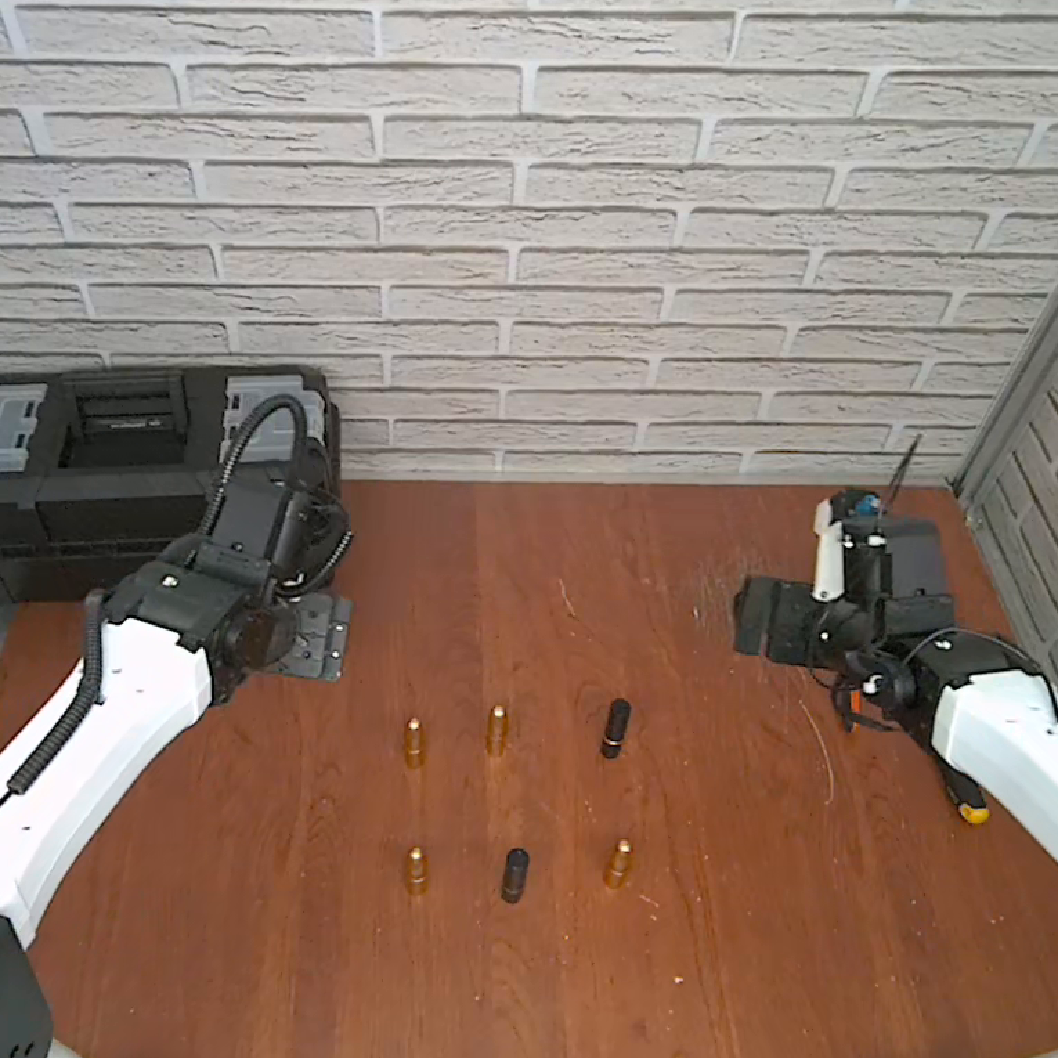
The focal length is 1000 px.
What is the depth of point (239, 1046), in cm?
82.8
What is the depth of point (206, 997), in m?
0.85
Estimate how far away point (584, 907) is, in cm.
90.1
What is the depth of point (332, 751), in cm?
99.5
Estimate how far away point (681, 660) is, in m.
1.07
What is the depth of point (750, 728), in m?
1.02
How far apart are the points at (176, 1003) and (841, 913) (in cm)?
58.8
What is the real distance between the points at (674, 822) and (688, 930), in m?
0.10
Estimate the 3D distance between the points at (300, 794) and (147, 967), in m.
0.20
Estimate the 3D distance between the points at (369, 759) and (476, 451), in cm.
43.1
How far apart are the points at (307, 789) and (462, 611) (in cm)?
25.7
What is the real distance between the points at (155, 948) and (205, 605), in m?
0.43
